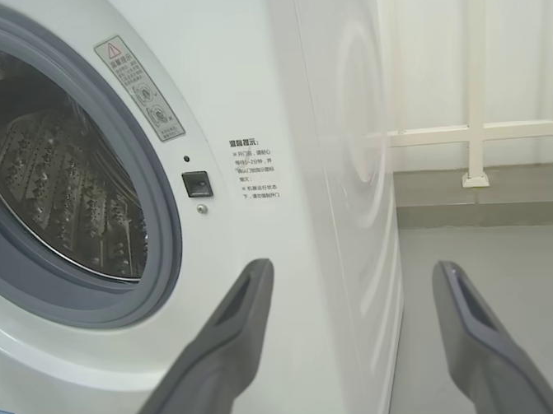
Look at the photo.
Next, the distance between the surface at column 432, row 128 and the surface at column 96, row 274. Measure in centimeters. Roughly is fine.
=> 95 cm.
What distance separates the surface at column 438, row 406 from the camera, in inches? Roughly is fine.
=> 24 in.
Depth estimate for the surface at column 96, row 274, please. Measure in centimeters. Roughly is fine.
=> 59 cm.
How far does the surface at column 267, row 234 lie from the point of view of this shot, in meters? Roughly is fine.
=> 0.33 m.
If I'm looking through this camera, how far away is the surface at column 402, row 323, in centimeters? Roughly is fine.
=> 79 cm.
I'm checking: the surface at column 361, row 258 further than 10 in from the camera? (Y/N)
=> Y.
